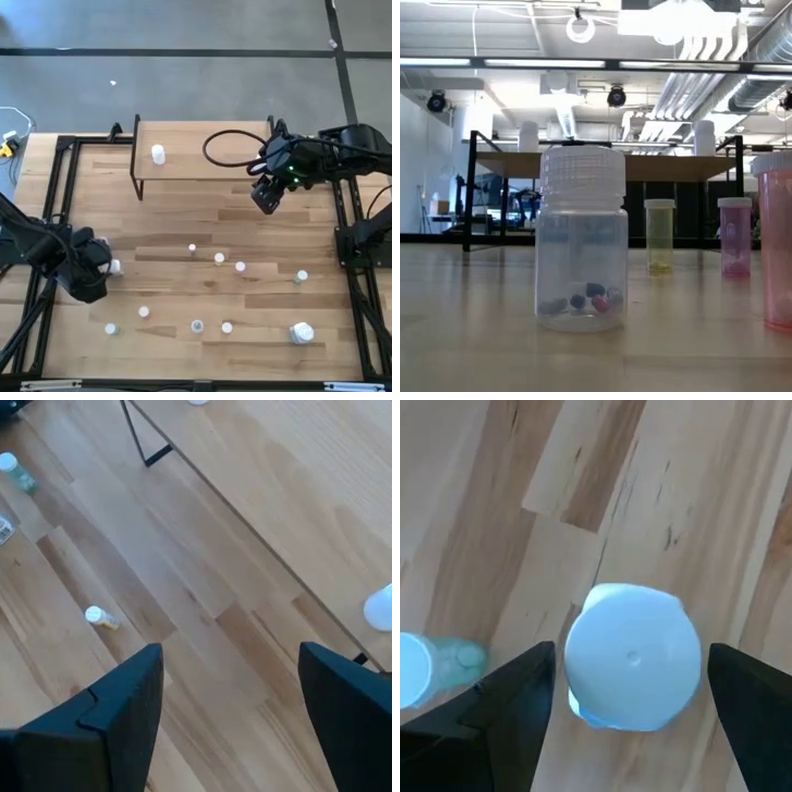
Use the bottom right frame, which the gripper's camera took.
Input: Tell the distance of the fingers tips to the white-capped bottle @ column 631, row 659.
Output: Roughly 1.7 cm
